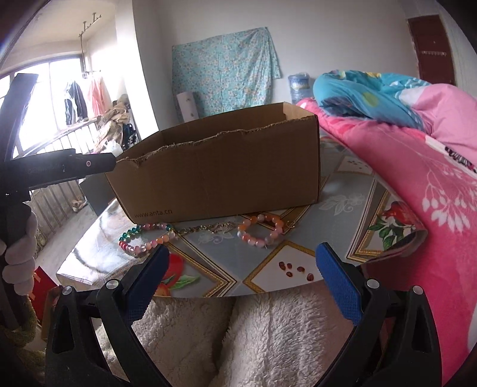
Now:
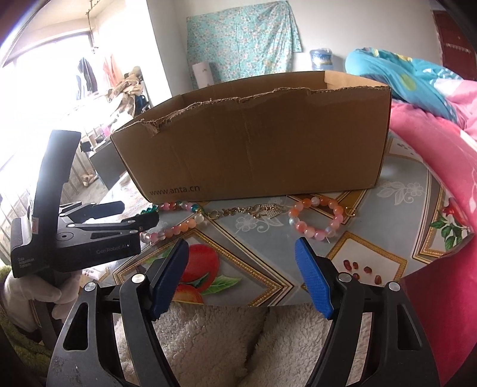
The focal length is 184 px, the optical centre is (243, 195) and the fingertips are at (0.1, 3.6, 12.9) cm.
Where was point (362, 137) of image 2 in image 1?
[294, 163]
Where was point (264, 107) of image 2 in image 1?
[212, 148]
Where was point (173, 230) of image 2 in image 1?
[151, 243]
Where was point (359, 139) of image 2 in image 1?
[293, 166]
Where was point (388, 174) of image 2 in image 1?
[332, 189]
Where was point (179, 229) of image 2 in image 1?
[156, 242]
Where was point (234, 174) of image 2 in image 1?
[198, 203]
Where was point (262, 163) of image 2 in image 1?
[217, 193]
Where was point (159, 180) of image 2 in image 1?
[141, 206]
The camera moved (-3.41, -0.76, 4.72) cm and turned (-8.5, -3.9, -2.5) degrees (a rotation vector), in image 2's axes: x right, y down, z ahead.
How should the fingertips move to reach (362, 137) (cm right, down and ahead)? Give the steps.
Match in image 1: (294, 163)
Lens distortion: too large to triangulate
Depth ≈ 13.4 cm
Right of the camera ≈ 10.6 cm
Down from the camera ≈ -5.3 cm
Offset = (right, down, depth) - fingertips = (10.6, -5.3, 13.4) - (0.1, 3.6, 12.9) = (10.5, -8.9, 0.5) cm
Between the fingers? no
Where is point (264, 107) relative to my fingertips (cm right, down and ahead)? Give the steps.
Match in image 1: (212, 148)
Lens distortion: too large to triangulate
Depth ≈ 13.1 cm
Right of the camera ≈ 1.6 cm
Down from the camera ≈ -6.9 cm
Offset = (right, down, depth) - fingertips = (1.6, -6.9, 13.1) - (0.1, 3.6, 12.9) = (1.5, -10.5, 0.2) cm
Between the fingers? no
